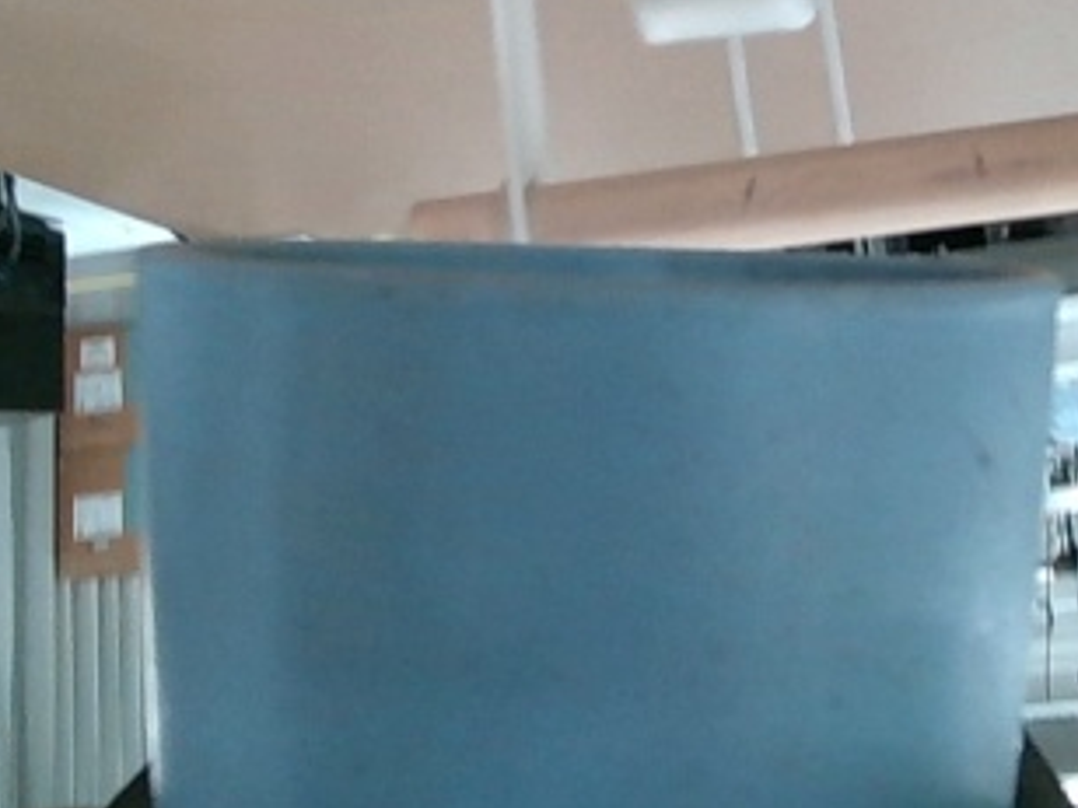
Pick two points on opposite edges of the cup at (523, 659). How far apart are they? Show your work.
Real size ≈ 6.4 cm
Opposite edges: (159, 659), (1023, 659)
Size in pixels = 1023 − 159 = 864 px
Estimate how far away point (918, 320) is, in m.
0.089
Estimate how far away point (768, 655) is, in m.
0.087
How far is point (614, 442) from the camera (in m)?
0.083
